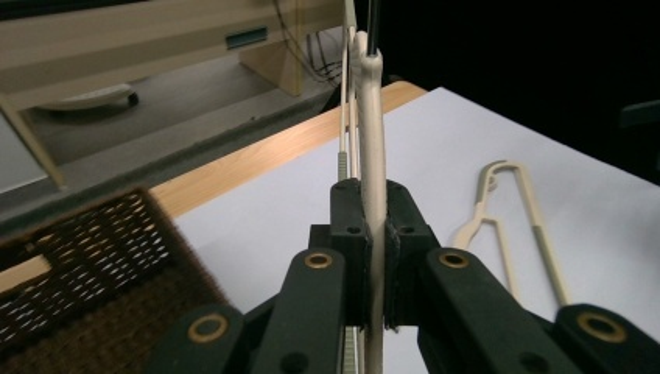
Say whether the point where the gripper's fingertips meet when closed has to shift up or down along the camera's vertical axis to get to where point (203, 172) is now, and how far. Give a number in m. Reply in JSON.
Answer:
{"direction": "up", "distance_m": 0.031}

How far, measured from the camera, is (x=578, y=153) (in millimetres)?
583

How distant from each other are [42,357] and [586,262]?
591 millimetres

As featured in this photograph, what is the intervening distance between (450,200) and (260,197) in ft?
0.885

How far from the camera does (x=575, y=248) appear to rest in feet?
1.413

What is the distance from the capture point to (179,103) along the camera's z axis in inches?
68.54

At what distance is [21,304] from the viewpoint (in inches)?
11.51

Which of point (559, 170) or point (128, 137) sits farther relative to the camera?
point (128, 137)

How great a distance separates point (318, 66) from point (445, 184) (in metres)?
1.591

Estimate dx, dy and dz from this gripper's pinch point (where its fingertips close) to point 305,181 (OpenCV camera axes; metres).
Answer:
(-0.046, -0.016, 0.384)

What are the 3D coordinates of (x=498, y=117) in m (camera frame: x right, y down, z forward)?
(0.328, -0.135, 0.656)

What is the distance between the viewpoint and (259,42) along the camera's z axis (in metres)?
1.545

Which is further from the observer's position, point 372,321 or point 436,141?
point 436,141

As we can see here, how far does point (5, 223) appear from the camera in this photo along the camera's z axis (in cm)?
114.1

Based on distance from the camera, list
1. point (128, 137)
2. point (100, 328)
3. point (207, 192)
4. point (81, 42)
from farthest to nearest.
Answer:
point (128, 137)
point (81, 42)
point (207, 192)
point (100, 328)

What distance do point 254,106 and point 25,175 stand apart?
0.965 meters

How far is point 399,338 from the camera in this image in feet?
1.110

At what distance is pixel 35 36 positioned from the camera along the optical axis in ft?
3.375

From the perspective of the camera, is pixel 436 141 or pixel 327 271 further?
pixel 436 141

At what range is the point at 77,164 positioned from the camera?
1.374 metres

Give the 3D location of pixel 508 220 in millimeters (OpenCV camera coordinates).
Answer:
(244, 46, 462)

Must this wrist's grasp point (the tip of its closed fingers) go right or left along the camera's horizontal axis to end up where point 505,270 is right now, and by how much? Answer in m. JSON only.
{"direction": "right", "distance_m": 0.200}

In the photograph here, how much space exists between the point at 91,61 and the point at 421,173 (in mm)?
1228

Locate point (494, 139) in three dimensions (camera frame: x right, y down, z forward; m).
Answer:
(0.293, -0.085, 0.602)

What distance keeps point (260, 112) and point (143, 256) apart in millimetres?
1444

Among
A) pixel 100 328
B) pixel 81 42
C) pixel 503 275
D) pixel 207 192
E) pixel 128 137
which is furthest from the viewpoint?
pixel 128 137

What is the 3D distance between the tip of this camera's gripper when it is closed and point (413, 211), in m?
0.026
